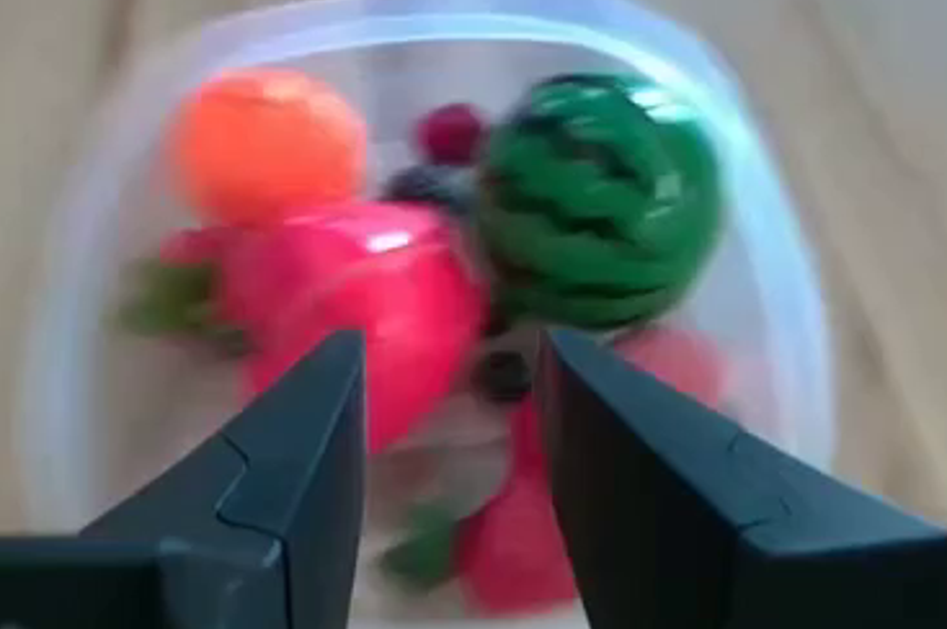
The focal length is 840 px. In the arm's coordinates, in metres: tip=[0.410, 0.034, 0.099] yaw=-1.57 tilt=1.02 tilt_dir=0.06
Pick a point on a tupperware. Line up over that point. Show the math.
Tupperware: at (99, 256)
Spot straight below the gripper: (465, 555)
Offset right in the image ≈ -0.103 m
Offset up in the image ≈ 0.091 m
Image right, in the arm's axes = (cos(yaw), sin(yaw)) = (cos(-1.57), sin(-1.57)) = (0.001, -1.000)
Image up, in the arm's axes = (-sin(yaw), cos(yaw)) = (1.000, 0.001)
Move = offset right · image right + offset up · image up = -0.103 · (0.001, -1.000) + 0.091 · (1.000, 0.001) = (0.091, 0.103) m
Target = tip + move = (0.410, 0.034) + (0.091, 0.103) = (0.501, 0.137) m
Distance to move = √(0.091² + 0.103²) = 0.137 m
Already lined up (within 0.02 m)? 0.137 ≥ 0.02, so no
